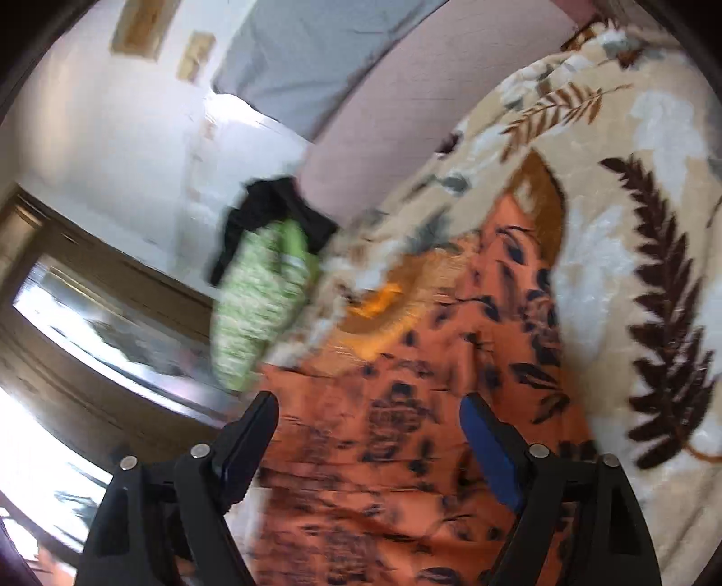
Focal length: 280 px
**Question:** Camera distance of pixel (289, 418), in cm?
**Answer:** I'd estimate 35.8 centimeters.

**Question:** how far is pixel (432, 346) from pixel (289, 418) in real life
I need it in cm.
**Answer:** ~24.0 centimeters

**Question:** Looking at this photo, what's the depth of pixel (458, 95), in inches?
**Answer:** Somewhere near 11.5 inches.

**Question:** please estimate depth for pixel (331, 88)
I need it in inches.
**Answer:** Estimated at 16.3 inches.

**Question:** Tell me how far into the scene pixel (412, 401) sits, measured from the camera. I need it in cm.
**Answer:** I'd estimate 21.2 centimeters.

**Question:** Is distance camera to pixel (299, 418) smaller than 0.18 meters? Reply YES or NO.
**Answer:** NO

